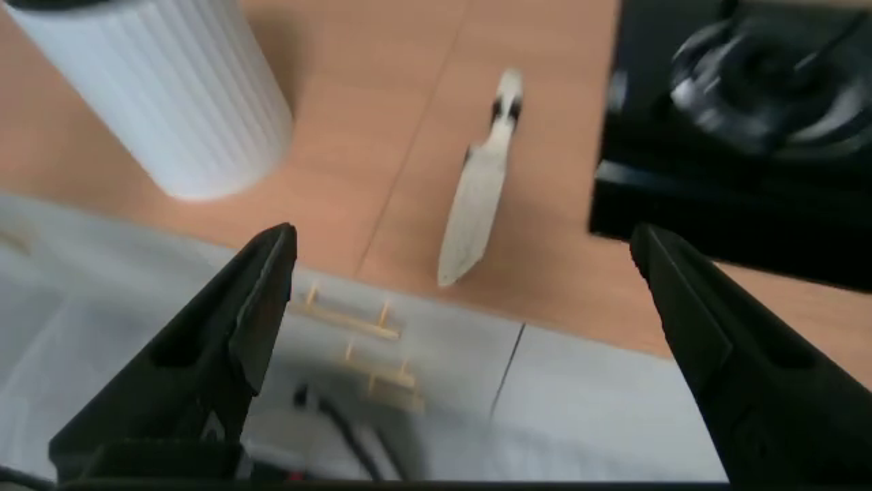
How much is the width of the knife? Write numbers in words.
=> Four centimetres.
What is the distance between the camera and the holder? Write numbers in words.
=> Thirty-three centimetres.
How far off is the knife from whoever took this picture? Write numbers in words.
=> Forty-three centimetres.
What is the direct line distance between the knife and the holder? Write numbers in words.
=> Twenty-eight centimetres.
